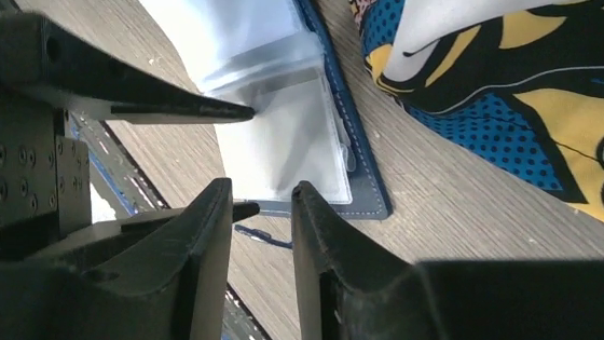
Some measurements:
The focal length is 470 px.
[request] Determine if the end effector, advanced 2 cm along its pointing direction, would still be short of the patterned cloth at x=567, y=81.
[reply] No.
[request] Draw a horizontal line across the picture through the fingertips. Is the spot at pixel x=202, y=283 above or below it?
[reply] In the picture, the spot at pixel x=202, y=283 is below the fingertips.
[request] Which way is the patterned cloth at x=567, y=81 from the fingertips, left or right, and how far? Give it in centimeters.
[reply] Close to 8.4 cm to the right.
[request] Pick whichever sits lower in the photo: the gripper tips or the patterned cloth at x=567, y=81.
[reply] In the photo, the gripper tips appear lower than the patterned cloth at x=567, y=81.
